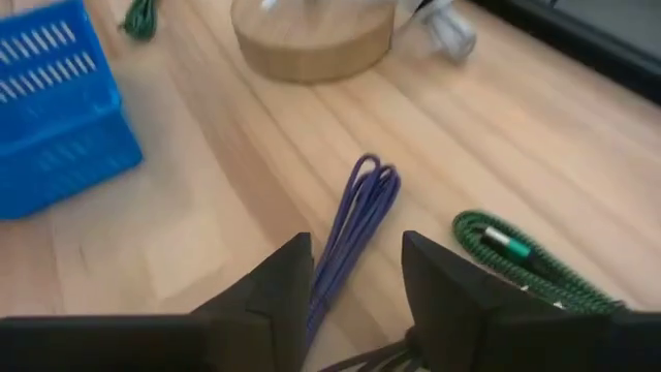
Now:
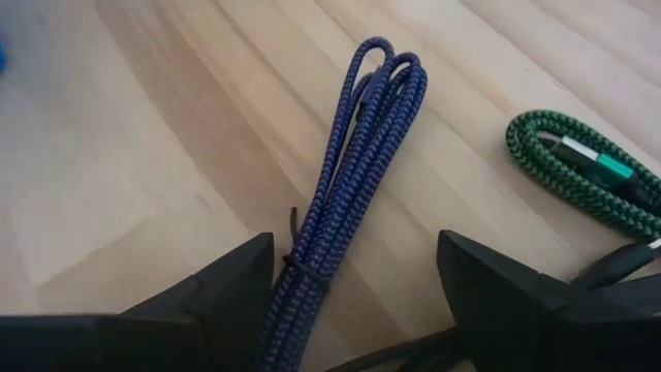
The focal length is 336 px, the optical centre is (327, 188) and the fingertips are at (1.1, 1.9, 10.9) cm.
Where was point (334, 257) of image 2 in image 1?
[338, 282]
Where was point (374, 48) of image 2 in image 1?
[368, 158]
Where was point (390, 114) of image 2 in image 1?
[378, 199]
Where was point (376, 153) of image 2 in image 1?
[369, 220]
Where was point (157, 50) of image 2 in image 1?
[235, 152]
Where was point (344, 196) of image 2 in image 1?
[346, 245]
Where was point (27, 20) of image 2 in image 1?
[155, 129]
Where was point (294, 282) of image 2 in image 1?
[311, 299]
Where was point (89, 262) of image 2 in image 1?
[191, 287]
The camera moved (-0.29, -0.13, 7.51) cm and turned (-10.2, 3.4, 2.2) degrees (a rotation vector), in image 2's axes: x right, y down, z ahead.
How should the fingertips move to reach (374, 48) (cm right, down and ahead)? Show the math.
Match in image 1: (368, 158)
Lens distortion: small
Without the rotation = (368, 158) rotated by (10.2, -3.4, -2.2) degrees = (346, 95)
Disparity in y = 95 - 48 = 47 px
Pixels from centre = 95 - 188 = -93 px
Depth = (focal length * move down - pixels from centre * move ahead) / disparity = (336 * (-0.13) - (-93) * 7.51) / 47 = (-43.68 - (-698.43)) / 47 = 654.75 / 47 = 13.9 cm
Right of the camera = (x - centre x) * depth / focal length = (374 - 327) * 13.9 / 336 = 1.9 cm
Down from the camera = (y - centre y) * depth / focal length = (48 - 188) * 13.9 / 336 = -5.8 cm
From the fingertips = (right, down, depth) - fingertips = (1.9, -5.8, 13.9) - (1.1, 1.9, 10.9) = (0.8, -7.7, 3.0) cm
Would closing now pinch that exact spot? no
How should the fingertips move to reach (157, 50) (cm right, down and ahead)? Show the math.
Match in image 1: (235, 152)
Lens distortion: small
Without the rotation = (235, 152) rotated by (10.2, -3.4, -2.2) degrees = (207, 93)
Disparity in x = 207 - 157 = 50 px
Pixels from centre = 207 - 327 = -120 px
Depth = (focal length * move right - pixels from centre * move ahead) / disparity = (336 * (-0.29) - (-120) * 7.51) / 50 = (-97.44 - (-901.2)) / 50 = 803.76 / 50 = 16.1 cm
Right of the camera = (x - centre x) * depth / focal length = (157 - 327) * 16.1 / 336 = -8.1 cm
Down from the camera = (y - centre y) * depth / focal length = (50 - 188) * 16.1 / 336 = -6.6 cm
From the fingertips = (right, down, depth) - fingertips = (-8.1, -6.6, 16.1) - (1.1, 1.9, 10.9) = (-9.2, -8.5, 5.2) cm
Would closing now pinch that exact spot? no
